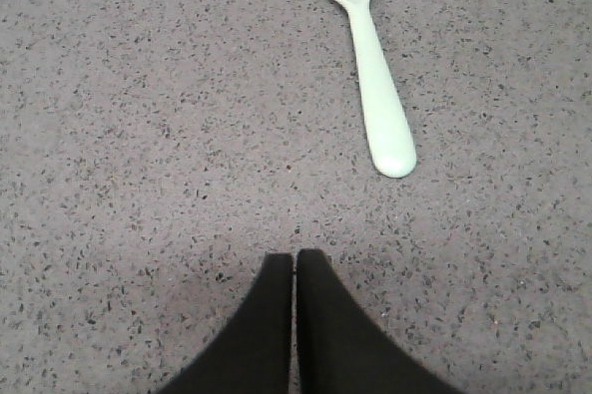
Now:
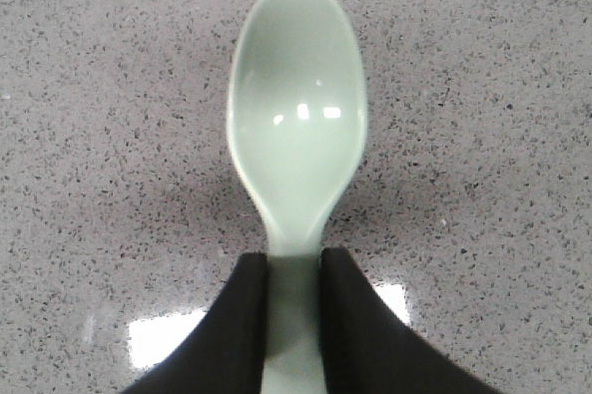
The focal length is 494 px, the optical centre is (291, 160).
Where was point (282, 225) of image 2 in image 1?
moved
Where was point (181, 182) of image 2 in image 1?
[244, 45]
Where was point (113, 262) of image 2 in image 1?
[172, 106]
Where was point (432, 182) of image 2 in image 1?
[486, 54]
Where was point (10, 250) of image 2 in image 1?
[75, 91]
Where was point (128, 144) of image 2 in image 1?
[198, 15]
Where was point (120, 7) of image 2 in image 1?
out of view
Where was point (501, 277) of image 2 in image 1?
[566, 136]
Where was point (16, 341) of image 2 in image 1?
[64, 169]
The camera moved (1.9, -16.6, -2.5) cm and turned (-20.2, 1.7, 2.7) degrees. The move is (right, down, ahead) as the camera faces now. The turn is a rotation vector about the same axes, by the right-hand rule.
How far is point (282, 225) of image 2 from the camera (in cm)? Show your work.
Match in image 1: it moved, so can't triangulate
Depth by eye ≈ 11.9 cm
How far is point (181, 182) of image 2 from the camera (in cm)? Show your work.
Match in image 1: (244, 45)
Lens distortion: small
With the camera's turn undone = (244, 45) rotated by (20.2, -1.7, -2.7) degrees = (209, -162)
Disparity in y = -162 - 182 = -344 px
Pixels from centre = -162 - 160 = -322 px
Depth = (focal length · move down - pixels from centre · move ahead) / disparity = (494 · (-16.6) - (-322) · (-2.5)) / (-344) = (-8200.4 - 805) / (-344) = -9005.4 / (-344) = 26.2 cm
